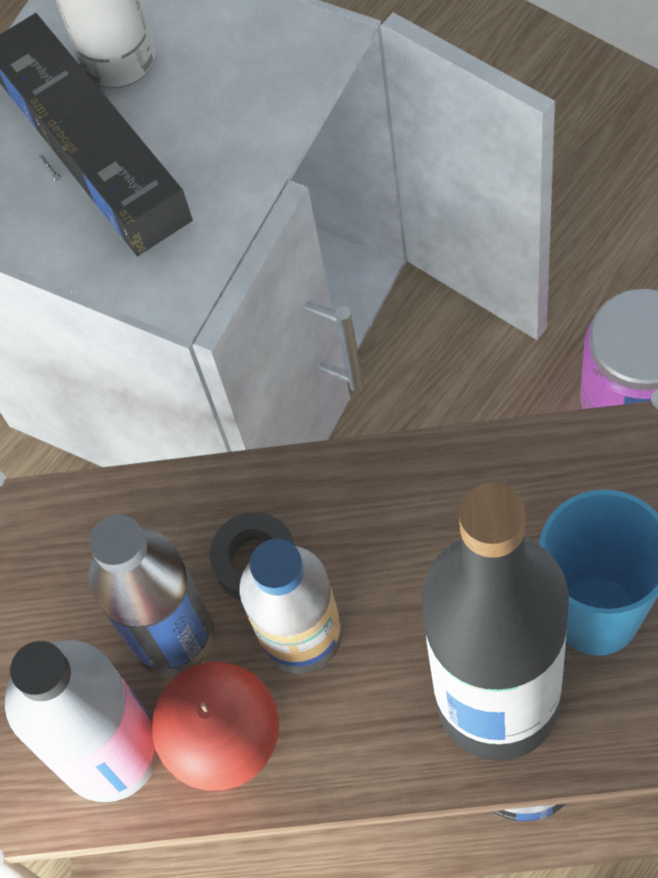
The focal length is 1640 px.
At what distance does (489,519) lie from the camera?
74.5 centimetres

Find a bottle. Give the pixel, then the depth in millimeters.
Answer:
(291, 606), 949 millimeters

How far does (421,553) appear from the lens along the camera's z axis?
1064mm

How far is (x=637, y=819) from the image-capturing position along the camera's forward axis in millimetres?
1182

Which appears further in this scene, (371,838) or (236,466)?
(371,838)

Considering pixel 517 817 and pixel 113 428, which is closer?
pixel 517 817

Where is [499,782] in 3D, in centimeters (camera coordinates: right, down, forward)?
(10.4, 20.8, 99.6)

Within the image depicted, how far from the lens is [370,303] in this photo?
4.591ft

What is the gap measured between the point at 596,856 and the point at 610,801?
0.041m

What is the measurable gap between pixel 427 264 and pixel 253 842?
50.3cm

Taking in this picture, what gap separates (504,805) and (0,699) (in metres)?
0.326

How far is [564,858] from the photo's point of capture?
3.856 feet

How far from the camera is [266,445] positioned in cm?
120.9

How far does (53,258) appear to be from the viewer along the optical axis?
1081mm

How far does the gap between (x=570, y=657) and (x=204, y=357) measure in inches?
11.76

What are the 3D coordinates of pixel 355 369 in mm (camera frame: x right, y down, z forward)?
(19, -51, 1224)

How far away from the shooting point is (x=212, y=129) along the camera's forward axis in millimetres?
1112
